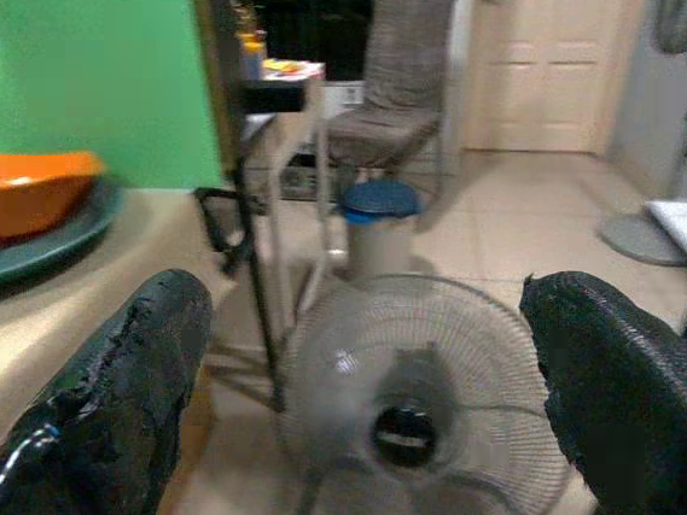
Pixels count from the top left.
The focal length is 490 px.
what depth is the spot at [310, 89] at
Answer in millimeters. Approx. 1189 mm.
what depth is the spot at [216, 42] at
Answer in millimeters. Approx. 511 mm.
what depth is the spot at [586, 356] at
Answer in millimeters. Approx. 79 mm.
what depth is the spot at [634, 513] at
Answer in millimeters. Approx. 72 mm.
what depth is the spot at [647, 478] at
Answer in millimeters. Approx. 68 mm.
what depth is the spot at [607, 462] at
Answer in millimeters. Approx. 76 mm.
